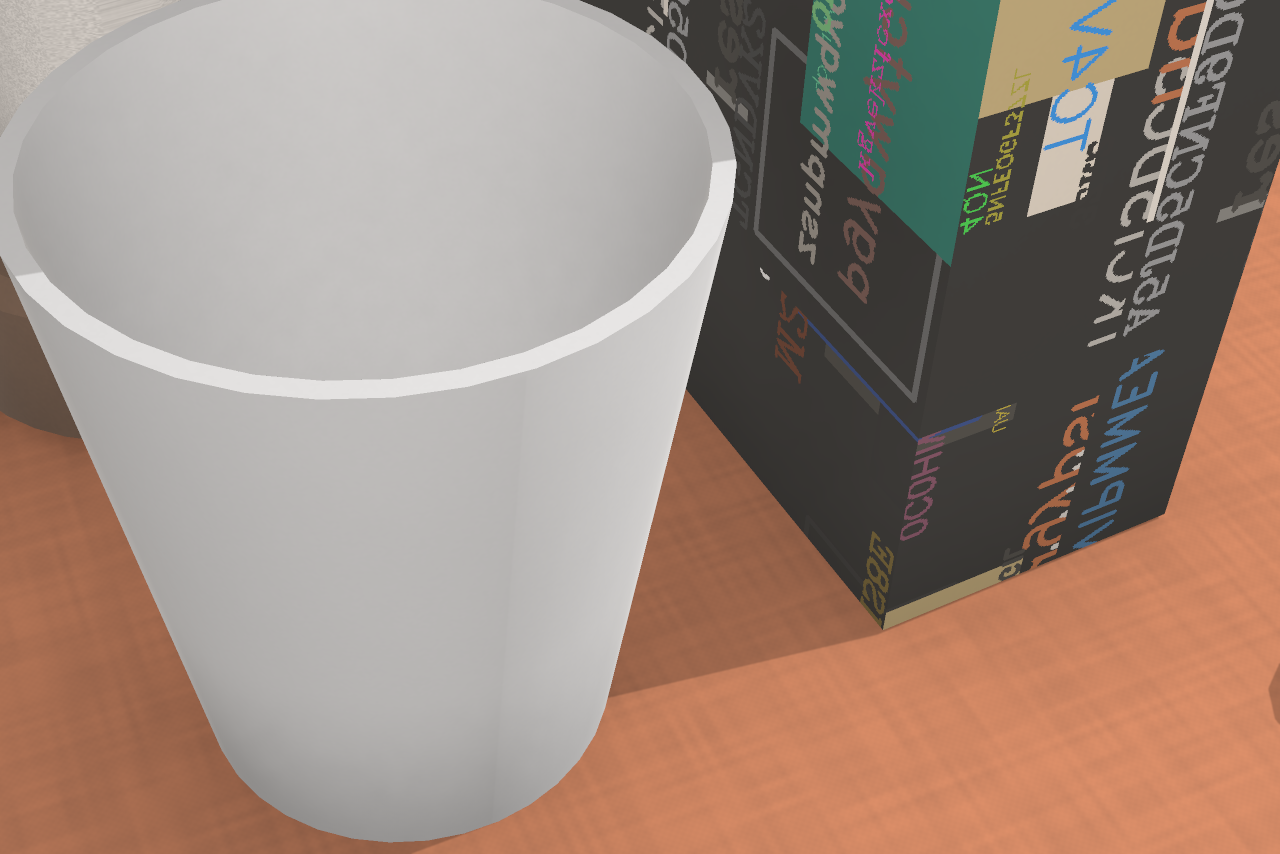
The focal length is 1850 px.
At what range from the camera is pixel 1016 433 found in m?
0.29

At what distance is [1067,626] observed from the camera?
1.023 feet

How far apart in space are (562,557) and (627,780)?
6.5 centimetres

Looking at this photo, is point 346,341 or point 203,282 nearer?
point 203,282

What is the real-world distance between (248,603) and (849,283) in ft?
0.35

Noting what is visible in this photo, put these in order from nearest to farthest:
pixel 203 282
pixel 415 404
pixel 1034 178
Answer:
pixel 415 404 → pixel 1034 178 → pixel 203 282

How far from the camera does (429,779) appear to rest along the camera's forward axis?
263 millimetres

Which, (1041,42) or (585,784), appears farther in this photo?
(585,784)

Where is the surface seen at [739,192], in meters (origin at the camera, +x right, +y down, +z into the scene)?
(0.016, -0.039, 0.306)

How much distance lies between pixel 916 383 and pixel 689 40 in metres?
0.07

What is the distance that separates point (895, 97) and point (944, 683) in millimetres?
100

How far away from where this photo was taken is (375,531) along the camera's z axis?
216 millimetres

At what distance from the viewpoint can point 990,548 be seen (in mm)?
309

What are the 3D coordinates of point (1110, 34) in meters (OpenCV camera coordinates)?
(0.061, -0.051, 0.242)

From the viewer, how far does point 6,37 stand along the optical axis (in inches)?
11.59

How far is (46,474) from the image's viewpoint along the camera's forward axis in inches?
13.00

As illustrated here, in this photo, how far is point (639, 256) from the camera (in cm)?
26.3
